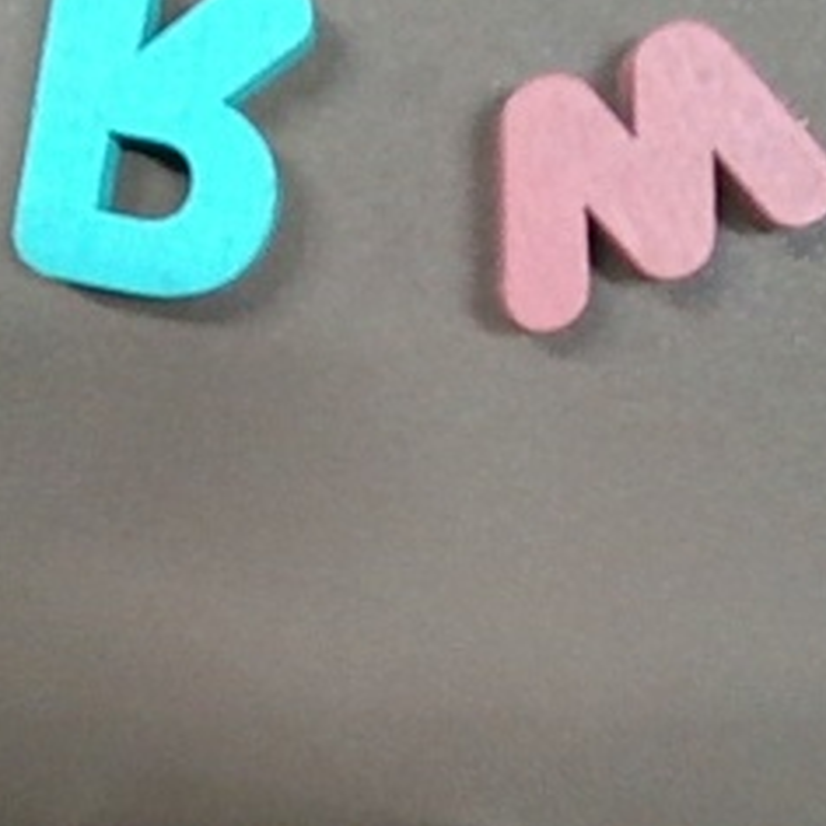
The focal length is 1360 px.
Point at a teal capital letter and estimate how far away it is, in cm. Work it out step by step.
Pixel: (124, 78)
Opposite edges: (127, 290), (182, 16)
Span in pixels = sqrt((182 - 127)**2 + (290 - 16)**2) = 279 px
True span ~ 2.8 cm
Distance = focal length * true span / span in pixels = 1360 * 2.8 / 279 = 13.6 cm
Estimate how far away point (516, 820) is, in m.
0.152
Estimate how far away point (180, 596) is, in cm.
14.8
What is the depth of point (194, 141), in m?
0.135
